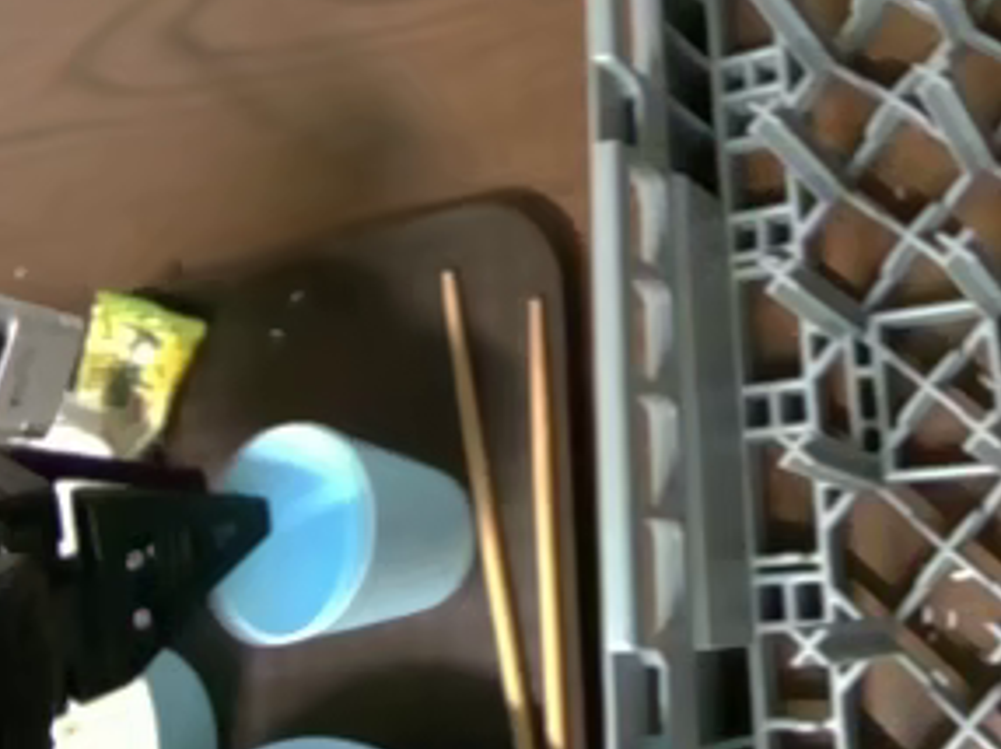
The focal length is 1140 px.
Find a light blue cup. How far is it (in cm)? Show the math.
Pixel: (362, 558)
Edges: (341, 435), (341, 631)
Size in pixels = 631 - 435 = 196 px
Actual size ≈ 6.7 cm
Distance from the camera = focal length · actual size / size in pixels = 1140 · 6.7 / 196 = 39.0 cm
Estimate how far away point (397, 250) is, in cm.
52.0
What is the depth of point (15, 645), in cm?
8.4
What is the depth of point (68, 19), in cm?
69.0
